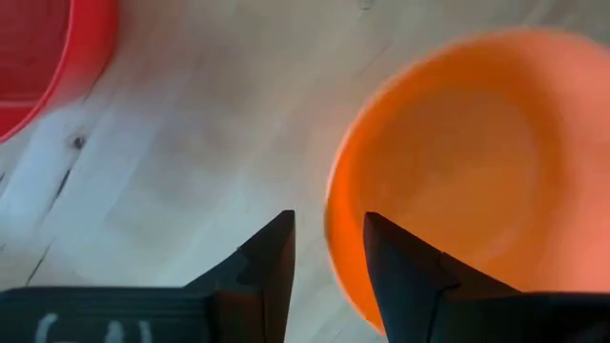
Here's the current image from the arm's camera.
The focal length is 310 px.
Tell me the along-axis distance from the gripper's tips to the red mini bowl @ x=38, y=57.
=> 4.0 cm
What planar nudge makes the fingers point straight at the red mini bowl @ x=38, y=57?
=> 12.3 cm to the left, 5.8 cm up
